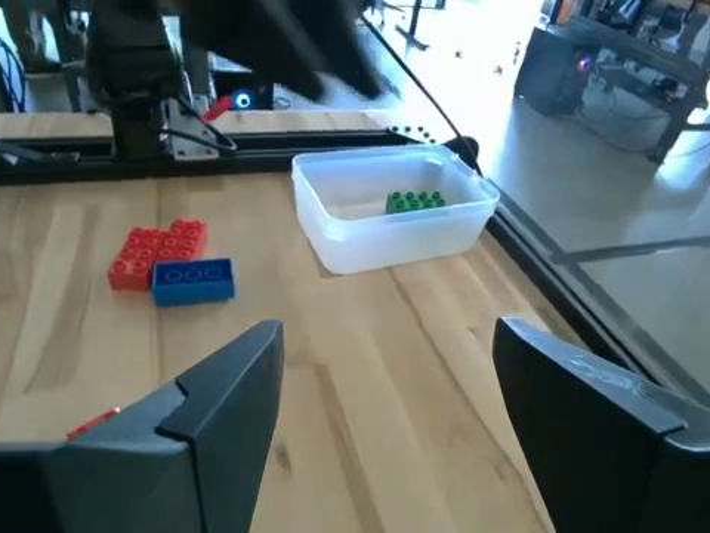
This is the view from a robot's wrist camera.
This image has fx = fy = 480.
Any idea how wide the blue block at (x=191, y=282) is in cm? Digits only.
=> 3.6
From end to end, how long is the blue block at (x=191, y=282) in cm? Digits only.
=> 6.5
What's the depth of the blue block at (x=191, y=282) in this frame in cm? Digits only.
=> 39.2
